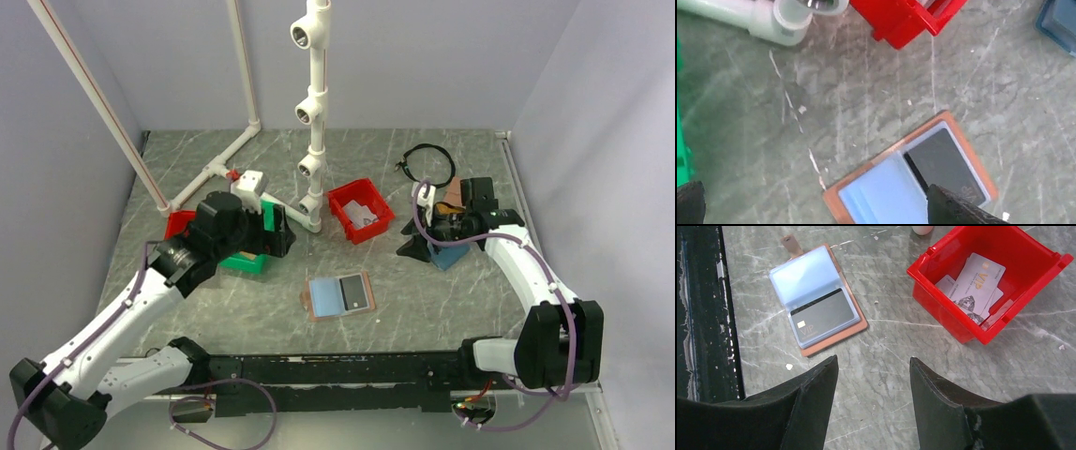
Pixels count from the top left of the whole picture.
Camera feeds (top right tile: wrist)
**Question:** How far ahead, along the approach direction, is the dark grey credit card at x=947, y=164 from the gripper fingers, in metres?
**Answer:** 0.149 m along the approach axis.

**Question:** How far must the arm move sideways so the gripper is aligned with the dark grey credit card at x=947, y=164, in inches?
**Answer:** 4.7 in to the right to line up with the dark grey credit card at x=947, y=164.

